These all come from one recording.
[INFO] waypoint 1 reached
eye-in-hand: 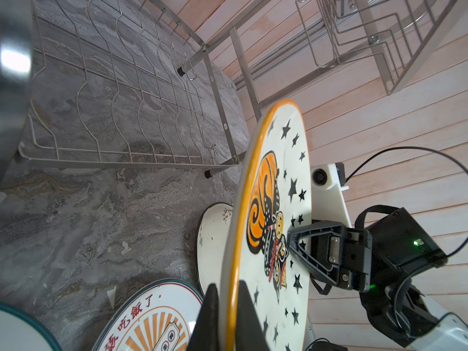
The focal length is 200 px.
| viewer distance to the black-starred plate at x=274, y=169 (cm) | 14 |
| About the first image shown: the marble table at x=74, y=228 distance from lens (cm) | 19 |
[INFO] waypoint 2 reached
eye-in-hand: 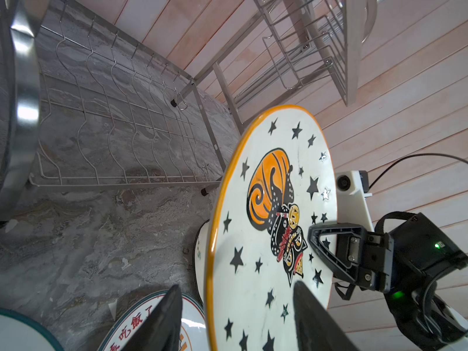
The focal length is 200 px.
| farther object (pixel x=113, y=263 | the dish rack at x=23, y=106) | pixel x=113, y=263 |
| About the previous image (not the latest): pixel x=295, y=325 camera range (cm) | 18 |
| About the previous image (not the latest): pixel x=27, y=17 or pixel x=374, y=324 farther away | pixel x=374, y=324 |
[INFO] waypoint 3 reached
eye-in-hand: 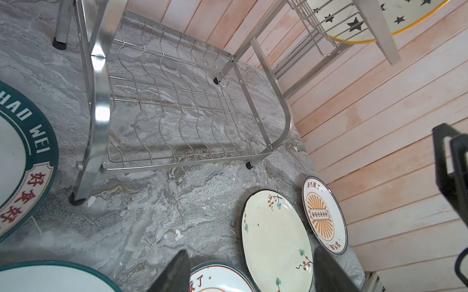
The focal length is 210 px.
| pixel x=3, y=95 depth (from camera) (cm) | 25 |
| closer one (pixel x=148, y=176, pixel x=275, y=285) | pixel x=148, y=176 |
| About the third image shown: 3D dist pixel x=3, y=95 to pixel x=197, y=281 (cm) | 30 |
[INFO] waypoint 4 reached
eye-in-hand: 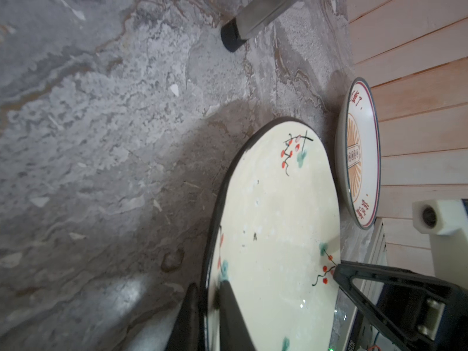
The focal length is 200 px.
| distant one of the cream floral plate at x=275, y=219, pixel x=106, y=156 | cream floral plate at x=275, y=219 |
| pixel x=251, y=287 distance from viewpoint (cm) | 13 |
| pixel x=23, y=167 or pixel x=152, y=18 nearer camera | pixel x=23, y=167 |
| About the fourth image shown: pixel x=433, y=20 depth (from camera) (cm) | 34 |
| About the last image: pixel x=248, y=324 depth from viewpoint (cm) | 13 |
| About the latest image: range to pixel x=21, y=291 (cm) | 6 |
